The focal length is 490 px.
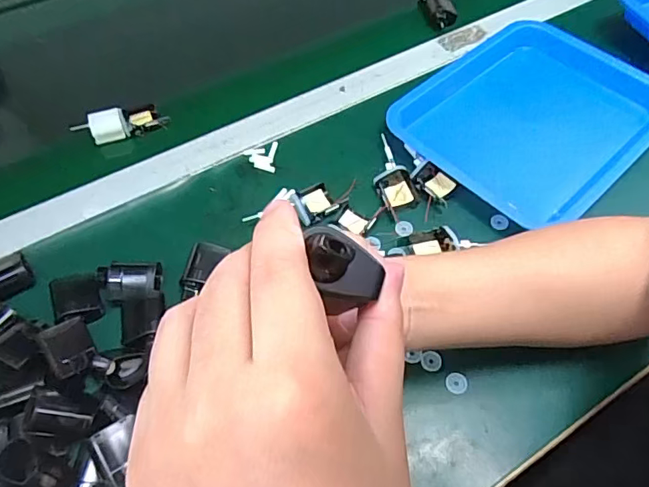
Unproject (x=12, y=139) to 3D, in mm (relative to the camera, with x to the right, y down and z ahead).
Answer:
(-680, -227, 1074)

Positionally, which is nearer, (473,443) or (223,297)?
(223,297)

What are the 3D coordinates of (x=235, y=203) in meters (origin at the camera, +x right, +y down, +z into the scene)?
(-0.092, -0.042, 0.511)

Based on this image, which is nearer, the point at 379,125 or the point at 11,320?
the point at 11,320

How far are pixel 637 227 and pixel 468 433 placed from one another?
0.676 ft

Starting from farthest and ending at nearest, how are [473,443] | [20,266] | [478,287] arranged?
[20,266] > [473,443] > [478,287]

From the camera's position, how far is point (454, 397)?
15.82 inches

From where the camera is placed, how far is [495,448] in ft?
1.25

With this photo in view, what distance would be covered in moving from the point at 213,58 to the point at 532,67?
1.05m

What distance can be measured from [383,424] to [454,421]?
0.26 m

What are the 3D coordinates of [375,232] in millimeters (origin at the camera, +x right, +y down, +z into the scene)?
(50, -11, 478)

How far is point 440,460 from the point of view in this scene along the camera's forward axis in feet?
1.23

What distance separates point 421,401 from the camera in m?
0.40

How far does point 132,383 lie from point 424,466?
237 mm

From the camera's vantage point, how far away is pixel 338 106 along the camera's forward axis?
585 millimetres

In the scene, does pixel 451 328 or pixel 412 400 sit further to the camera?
pixel 412 400

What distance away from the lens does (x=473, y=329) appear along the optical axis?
1.126 feet

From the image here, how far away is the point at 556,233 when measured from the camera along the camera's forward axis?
0.39m

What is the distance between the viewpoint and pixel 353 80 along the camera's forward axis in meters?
0.60

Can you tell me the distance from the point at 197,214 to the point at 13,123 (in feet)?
2.60

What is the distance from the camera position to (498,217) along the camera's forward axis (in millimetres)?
489

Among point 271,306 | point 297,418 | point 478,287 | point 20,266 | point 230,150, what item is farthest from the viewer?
point 230,150

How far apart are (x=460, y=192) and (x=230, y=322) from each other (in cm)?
39.7
